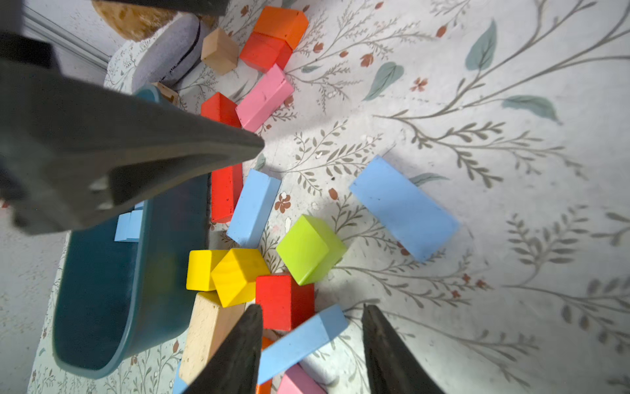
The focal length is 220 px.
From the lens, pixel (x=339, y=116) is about 18.2 cm away.
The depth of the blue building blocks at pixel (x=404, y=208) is 12.9 cm.
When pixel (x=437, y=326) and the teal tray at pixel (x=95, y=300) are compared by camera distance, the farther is the teal tray at pixel (x=95, y=300).
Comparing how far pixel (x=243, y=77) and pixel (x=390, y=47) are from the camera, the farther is pixel (x=243, y=77).
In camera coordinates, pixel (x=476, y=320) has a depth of 11.4 cm.
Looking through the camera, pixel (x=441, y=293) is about 12.4 cm away.
